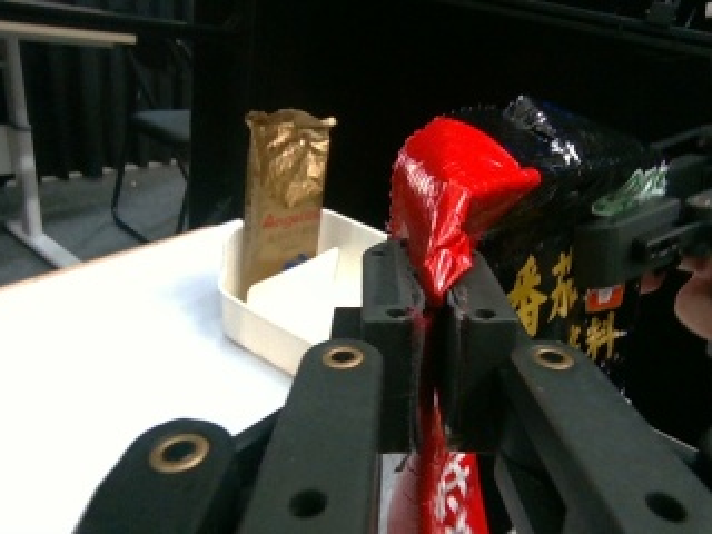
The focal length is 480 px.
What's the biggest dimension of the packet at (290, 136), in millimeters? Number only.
138

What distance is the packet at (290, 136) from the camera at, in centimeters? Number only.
38.9

